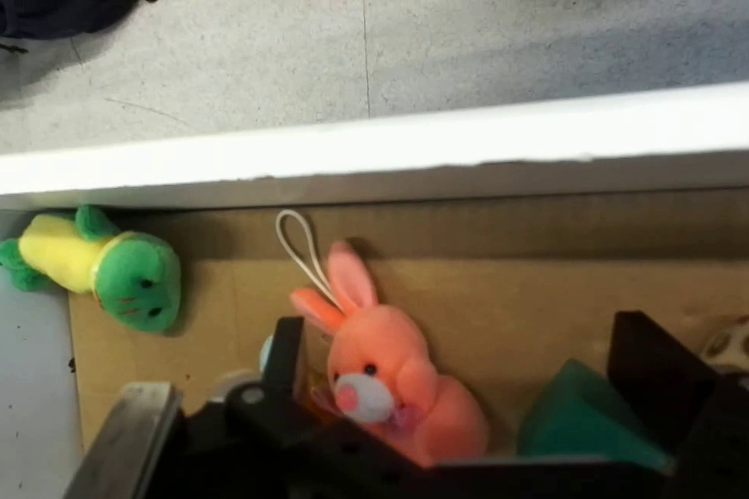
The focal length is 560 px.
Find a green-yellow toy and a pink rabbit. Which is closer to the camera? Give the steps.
Green-yellow toy: pixel (74, 250), depth: about 21.7 cm
Pink rabbit: pixel (408, 404), depth: about 17.6 cm
Comparison: 17.6 < 21.7
Closer to the camera: pink rabbit
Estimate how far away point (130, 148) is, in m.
0.151
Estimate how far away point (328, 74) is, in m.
0.735
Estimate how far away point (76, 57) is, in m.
0.891
